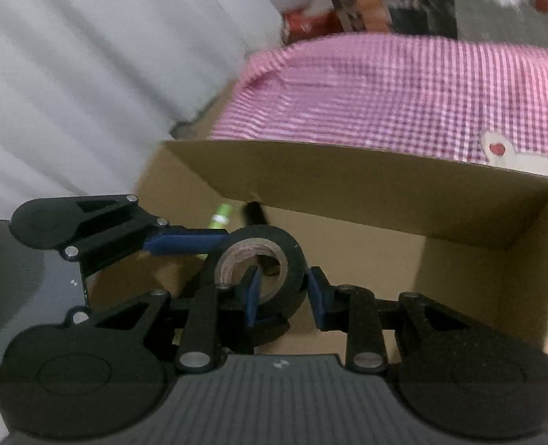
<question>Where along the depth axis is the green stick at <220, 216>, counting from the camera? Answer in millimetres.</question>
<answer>337 millimetres</answer>
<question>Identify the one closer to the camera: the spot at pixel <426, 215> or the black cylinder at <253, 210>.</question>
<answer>the spot at pixel <426, 215></answer>
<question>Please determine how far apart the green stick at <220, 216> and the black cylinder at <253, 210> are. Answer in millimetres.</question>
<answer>48 millimetres</answer>
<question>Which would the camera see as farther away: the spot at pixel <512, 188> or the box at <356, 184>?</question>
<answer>the box at <356, 184></answer>
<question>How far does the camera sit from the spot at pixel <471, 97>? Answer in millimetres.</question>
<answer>254 millimetres</answer>
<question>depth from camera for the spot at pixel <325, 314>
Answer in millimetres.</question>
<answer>93 millimetres</answer>
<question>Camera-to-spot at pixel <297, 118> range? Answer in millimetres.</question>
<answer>359 millimetres</answer>
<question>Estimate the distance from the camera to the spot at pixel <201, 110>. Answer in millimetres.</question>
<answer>1274 millimetres</answer>
